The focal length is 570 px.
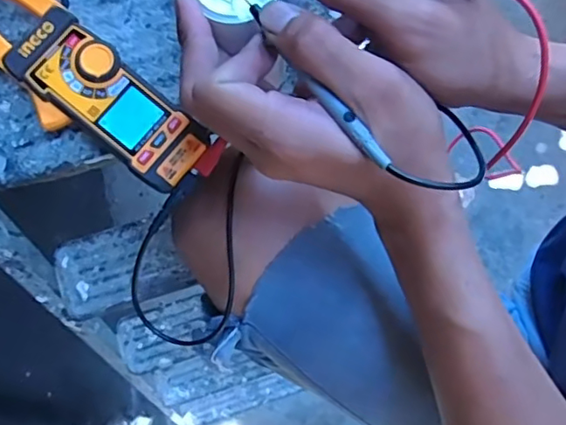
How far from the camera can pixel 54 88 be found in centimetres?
35.5

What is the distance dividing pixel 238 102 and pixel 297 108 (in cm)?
2.8

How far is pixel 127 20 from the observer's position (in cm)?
39.5

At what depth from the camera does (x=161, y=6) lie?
39.7 centimetres

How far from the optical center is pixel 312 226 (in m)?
0.402

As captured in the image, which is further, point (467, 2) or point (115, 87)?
point (115, 87)

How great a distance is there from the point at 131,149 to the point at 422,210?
0.601ft

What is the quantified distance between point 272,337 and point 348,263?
0.253ft

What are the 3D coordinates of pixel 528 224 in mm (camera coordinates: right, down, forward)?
(616, 28, 1428)

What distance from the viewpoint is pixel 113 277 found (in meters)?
0.575

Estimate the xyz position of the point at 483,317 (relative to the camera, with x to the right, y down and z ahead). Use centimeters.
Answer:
(10.9, 5.6, 31.1)

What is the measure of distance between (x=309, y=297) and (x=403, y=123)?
0.548 feet

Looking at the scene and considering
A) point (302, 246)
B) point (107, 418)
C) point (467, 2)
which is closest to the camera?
point (467, 2)

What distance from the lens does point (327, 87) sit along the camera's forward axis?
0.268m

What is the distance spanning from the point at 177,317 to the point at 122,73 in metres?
0.479

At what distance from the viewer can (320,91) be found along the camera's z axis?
0.271 meters

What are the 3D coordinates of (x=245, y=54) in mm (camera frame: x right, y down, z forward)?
(-18, -78, 275)

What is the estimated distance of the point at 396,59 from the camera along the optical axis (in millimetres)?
277

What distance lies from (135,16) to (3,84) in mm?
102

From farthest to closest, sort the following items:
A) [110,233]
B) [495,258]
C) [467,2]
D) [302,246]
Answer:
[495,258] > [110,233] > [302,246] > [467,2]

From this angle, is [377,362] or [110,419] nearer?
[377,362]

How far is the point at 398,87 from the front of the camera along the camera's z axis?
0.269 m

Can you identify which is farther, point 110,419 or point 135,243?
point 110,419
